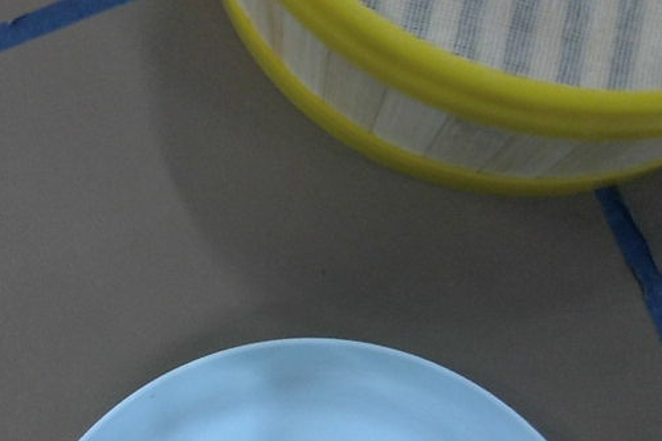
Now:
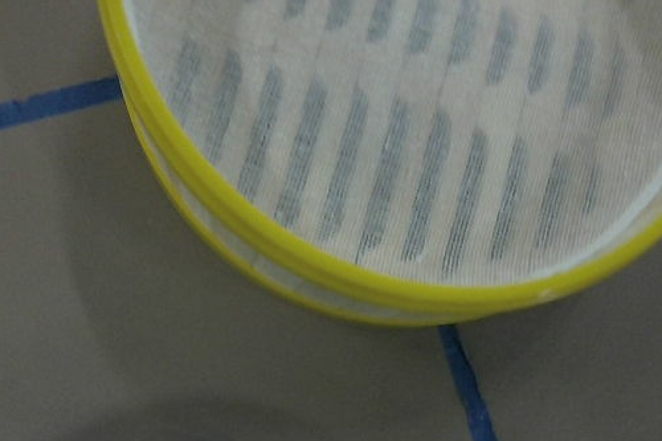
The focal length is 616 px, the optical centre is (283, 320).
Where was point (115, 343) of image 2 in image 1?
[223, 239]
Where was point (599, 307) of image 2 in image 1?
out of view
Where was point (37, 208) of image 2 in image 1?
[126, 99]
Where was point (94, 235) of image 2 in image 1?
[189, 122]
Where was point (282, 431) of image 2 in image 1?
[421, 323]
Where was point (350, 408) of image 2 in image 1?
[498, 292]
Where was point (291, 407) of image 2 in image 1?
[429, 295]
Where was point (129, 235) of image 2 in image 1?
[227, 118]
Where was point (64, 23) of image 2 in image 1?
out of view
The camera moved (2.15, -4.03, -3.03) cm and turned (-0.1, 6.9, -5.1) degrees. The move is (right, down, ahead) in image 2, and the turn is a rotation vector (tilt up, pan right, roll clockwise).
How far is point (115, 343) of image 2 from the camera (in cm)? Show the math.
Match in image 1: (223, 239)
Lens distortion: small
With the camera's turn undone = (223, 239) rotated by (0.1, -6.9, 5.1) degrees = (155, 228)
Disparity in y = 228 - 343 = -115 px
Pixels from centre = 228 - 320 = -92 px
Depth = (focal length * move down - pixels from centre * move ahead) / disparity = (616 * (-4.03) - (-92) * (-3.03)) / (-115) = (-2482.48 - 278.76) / (-115) = -2761.24 / (-115) = 24.0 cm
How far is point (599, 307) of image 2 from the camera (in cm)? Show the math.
Match in image 1: out of view, so can't triangulate
Depth by eye ≈ 26.7 cm
